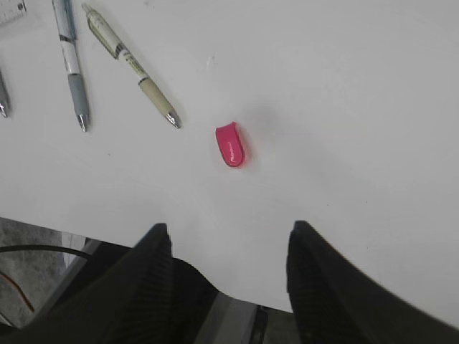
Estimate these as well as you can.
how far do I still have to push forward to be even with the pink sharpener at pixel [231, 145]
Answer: ~6.5 inches.
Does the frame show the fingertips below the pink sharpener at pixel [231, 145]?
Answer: Yes.
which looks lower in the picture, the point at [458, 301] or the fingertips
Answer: The point at [458, 301].
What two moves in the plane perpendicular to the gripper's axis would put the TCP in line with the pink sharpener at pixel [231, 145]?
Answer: 0.2 inches to the right, 1.4 inches down.
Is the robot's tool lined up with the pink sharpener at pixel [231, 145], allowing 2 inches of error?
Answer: Yes.
